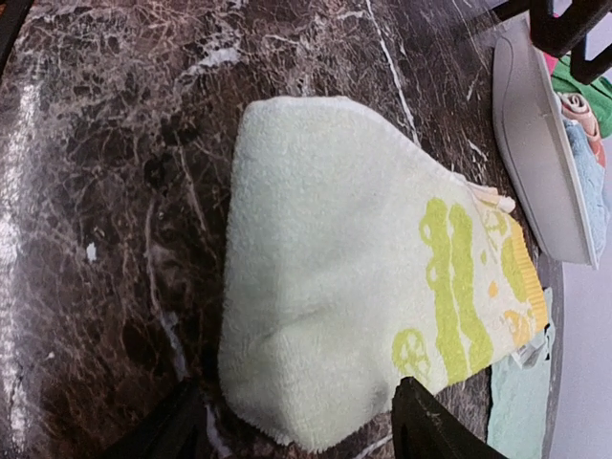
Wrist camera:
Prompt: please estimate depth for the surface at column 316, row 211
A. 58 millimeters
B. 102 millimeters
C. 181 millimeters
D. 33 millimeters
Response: B.

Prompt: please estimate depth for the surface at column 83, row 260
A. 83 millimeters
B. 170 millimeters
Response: A.

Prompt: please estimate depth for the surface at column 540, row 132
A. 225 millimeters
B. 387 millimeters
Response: A.

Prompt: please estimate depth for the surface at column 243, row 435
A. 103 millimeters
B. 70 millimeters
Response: A.

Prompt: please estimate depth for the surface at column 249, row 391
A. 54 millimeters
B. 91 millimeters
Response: B.

